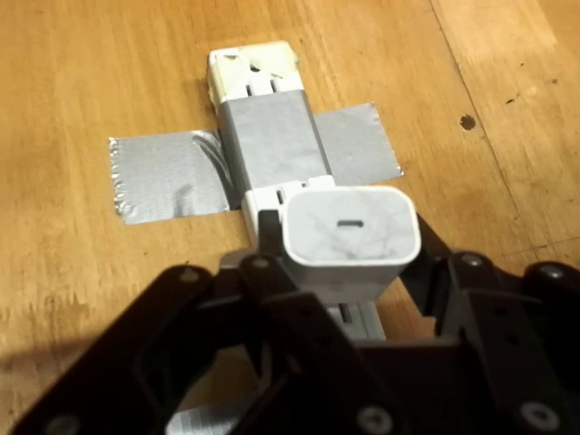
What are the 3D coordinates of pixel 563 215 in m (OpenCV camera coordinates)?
(0.158, -0.001, 0.263)

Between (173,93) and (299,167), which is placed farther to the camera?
(173,93)

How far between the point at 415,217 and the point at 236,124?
10.6cm

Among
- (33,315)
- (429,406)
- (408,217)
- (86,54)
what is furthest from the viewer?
(86,54)

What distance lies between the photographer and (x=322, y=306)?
0.320 ft

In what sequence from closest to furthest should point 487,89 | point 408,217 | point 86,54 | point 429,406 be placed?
1. point 429,406
2. point 408,217
3. point 86,54
4. point 487,89

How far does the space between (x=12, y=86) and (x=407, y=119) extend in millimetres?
221

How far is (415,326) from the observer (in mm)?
229

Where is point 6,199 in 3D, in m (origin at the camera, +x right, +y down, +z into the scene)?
(-0.140, -0.009, 0.213)

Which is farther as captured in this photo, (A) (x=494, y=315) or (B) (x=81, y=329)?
(B) (x=81, y=329)

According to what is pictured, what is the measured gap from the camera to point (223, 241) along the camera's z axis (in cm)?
22.5

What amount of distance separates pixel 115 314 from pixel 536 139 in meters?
0.260

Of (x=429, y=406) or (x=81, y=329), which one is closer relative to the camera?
(x=429, y=406)

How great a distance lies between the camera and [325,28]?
0.278 meters

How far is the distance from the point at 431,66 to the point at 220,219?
0.165 metres

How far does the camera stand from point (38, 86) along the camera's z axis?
235 mm

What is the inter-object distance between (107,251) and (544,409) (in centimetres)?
19.3

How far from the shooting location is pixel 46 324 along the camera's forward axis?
0.199m

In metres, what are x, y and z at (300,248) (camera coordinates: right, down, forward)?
(0.003, 0.010, 0.139)

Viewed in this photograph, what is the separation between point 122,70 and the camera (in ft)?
0.805

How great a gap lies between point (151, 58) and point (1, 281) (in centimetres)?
14.2

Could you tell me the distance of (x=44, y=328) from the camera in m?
0.198

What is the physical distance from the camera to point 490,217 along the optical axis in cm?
25.5
